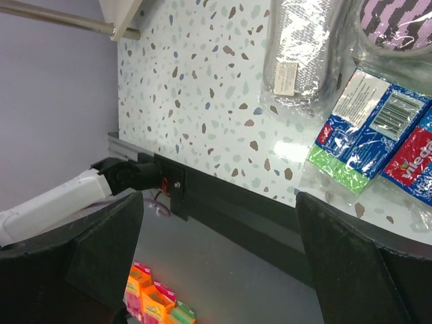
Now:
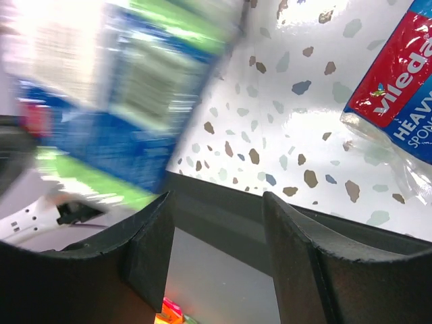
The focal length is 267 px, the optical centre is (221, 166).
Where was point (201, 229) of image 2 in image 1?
[222, 224]
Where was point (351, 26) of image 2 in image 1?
hidden
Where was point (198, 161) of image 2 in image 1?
[236, 169]
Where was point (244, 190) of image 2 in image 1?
[272, 197]
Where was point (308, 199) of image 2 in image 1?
hidden
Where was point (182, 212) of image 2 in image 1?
[206, 208]
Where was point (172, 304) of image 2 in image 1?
[166, 290]
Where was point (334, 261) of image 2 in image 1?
on the gripper
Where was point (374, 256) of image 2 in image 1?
on the gripper
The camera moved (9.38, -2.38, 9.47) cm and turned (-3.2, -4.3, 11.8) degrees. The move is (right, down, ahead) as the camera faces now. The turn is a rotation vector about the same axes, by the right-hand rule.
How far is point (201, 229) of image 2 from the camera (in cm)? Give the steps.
Same point in image 1: (222, 224)
Lens distortion: small
With the camera's turn undone = (222, 224) rotated by (3.2, 4.3, -11.8) degrees = (252, 205)
Shift in x = 252 - 201 = 51 px
Pixels from centre = 252 - 221 = 31 px
Depth = (focal length * move right - pixels from centre * move ahead) / shift = (267 * 9.38 - 31 * 9.47) / 51 = (2504.46 - 293.57) / 51 = 2210.89 / 51 = 43.4 cm
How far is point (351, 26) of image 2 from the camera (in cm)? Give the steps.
Same point in image 1: hidden, so can't triangulate
Depth ≈ 19.5 cm
